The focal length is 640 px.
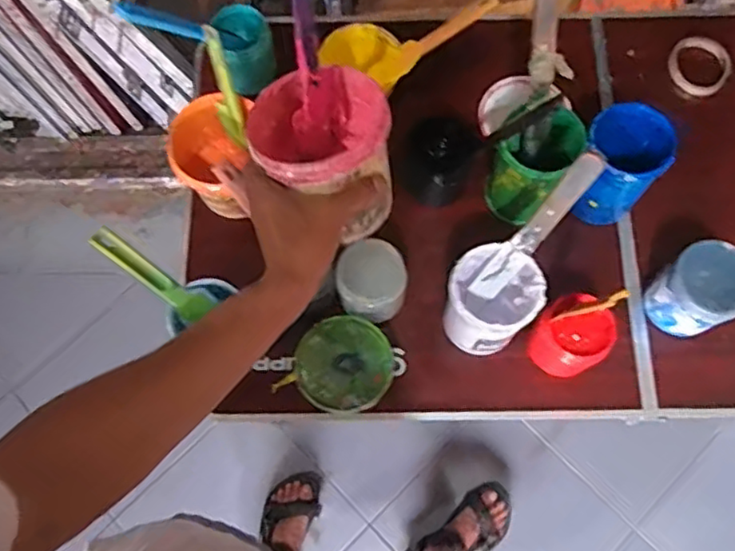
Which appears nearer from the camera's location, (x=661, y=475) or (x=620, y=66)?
(x=620, y=66)

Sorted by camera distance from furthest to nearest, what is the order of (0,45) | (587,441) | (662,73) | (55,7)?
(587,441)
(0,45)
(55,7)
(662,73)

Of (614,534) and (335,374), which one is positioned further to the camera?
(614,534)

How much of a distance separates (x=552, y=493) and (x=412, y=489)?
0.305 meters

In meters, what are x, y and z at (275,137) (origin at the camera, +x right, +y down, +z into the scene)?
(-0.088, -0.131, 0.607)

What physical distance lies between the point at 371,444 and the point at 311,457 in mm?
141

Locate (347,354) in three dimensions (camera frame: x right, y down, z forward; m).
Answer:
(-0.024, 0.095, 0.760)

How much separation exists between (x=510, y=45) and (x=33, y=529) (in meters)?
0.823

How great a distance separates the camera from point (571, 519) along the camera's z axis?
1.376 metres

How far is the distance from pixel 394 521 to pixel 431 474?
13.1cm

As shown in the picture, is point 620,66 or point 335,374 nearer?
point 335,374

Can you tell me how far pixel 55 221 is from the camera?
1.589 m

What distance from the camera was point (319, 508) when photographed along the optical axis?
1.401 metres

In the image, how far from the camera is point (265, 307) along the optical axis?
0.514 meters

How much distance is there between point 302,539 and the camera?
1369 millimetres

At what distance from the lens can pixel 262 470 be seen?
1.460 m

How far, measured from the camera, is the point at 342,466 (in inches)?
57.60

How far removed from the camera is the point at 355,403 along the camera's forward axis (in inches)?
29.29

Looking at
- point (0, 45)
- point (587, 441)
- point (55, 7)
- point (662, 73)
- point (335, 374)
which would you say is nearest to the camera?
point (335, 374)

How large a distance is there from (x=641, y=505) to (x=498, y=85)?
98.7cm

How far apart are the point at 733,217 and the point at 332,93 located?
0.600 metres

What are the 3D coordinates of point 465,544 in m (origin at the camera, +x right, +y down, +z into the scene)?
(0.208, 0.571, 1.357)

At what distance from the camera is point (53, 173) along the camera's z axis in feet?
5.122
